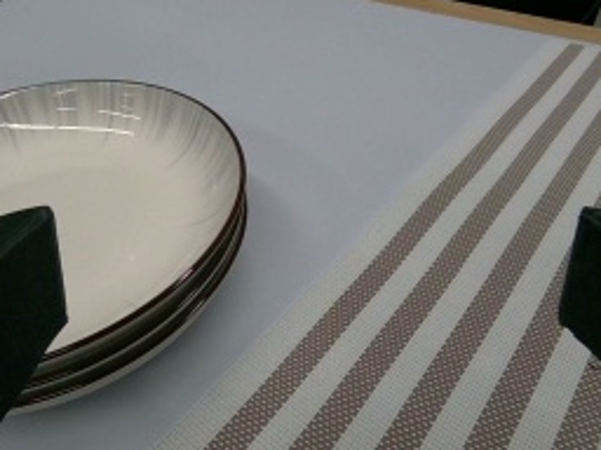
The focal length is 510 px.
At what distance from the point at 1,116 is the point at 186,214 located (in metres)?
0.121

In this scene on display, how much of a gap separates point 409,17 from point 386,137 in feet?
0.644

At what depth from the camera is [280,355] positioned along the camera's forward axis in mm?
201

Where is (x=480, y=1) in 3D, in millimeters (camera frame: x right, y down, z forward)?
(567, -712, 1626)

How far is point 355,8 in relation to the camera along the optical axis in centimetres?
47.1

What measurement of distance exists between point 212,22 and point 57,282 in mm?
419

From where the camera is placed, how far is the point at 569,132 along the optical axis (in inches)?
12.37

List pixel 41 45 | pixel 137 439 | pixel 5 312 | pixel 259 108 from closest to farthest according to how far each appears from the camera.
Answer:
pixel 5 312
pixel 137 439
pixel 259 108
pixel 41 45

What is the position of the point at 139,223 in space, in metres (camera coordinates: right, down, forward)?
(-0.077, -0.001, 0.239)

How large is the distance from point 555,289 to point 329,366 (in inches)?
4.09

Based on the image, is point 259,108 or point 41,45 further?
point 41,45

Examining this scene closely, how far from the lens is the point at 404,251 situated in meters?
0.242

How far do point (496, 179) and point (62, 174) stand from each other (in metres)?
0.232

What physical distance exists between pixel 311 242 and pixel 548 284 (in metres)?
0.104

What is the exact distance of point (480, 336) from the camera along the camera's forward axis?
0.682 feet

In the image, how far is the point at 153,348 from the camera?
0.547ft

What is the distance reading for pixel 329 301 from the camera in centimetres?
22.2

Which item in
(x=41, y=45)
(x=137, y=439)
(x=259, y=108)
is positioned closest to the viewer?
(x=137, y=439)

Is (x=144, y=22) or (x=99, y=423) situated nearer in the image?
(x=99, y=423)

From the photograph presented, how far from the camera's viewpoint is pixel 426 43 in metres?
0.414

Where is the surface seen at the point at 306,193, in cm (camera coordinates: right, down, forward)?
(0.3, -1.7, 27.4)

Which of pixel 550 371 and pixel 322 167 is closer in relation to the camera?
pixel 550 371

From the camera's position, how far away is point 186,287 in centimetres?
17.1
